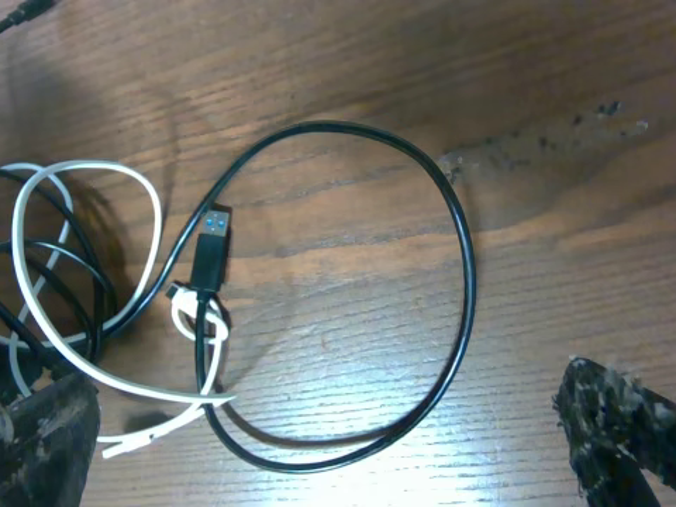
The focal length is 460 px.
Counting only the direction the gripper points, the black USB plug near x=210, y=261 is ahead of the jaw tips by 13.1 cm.
In this image, the black USB plug near x=210, y=261 sits on the gripper's left.
